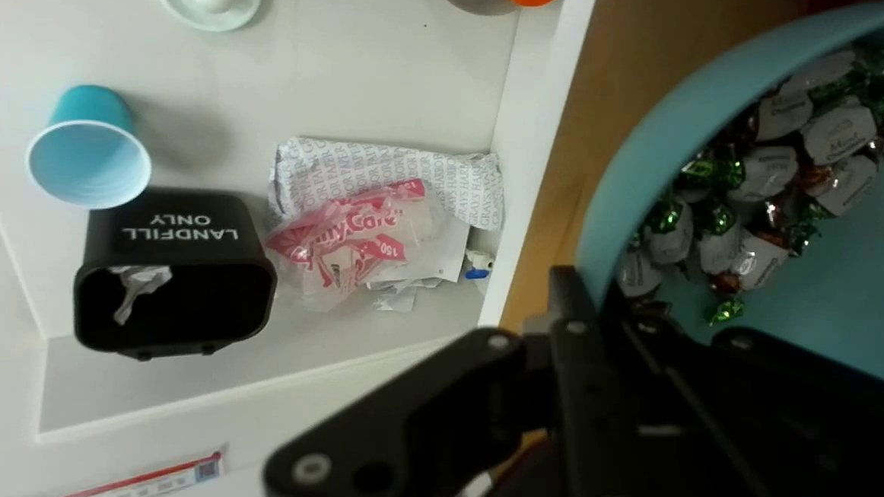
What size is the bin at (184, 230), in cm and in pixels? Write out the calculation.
Physical size ≈ 19.8 cm
Edge pixels: (174, 189), (174, 354)
Size in the image = 354 - 189 = 165 px
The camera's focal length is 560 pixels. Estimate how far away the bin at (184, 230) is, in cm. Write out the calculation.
Depth = focal length · physical size / size in the image = 560 · 19.8 / 165 = 67.2 cm
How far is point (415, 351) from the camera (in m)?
0.872
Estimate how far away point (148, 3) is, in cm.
56.8
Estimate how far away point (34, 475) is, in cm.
62.5
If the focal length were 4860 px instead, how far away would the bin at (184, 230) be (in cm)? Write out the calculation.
Depth = focal length · physical size / size in the image = 4860 · 19.8 / 165 = 583.2 cm
